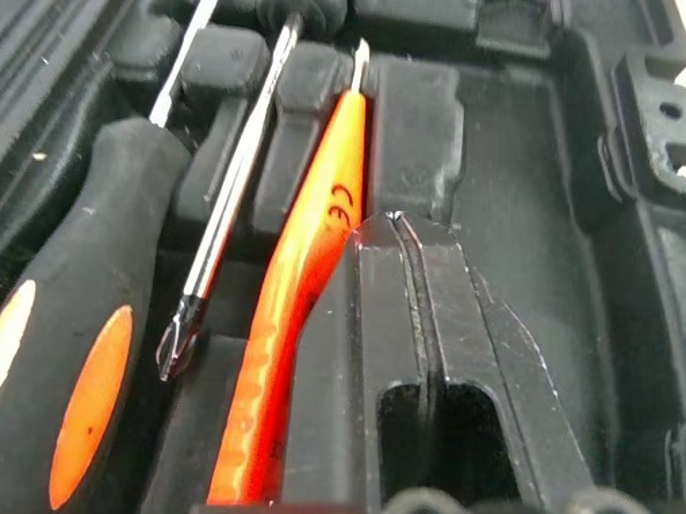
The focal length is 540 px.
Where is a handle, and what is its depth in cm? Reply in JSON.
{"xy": [25, 432], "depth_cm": 7.7}
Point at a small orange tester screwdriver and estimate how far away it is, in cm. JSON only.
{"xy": [326, 214], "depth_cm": 10.0}
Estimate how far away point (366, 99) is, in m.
0.123
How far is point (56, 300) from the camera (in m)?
0.087
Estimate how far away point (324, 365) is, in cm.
6.0
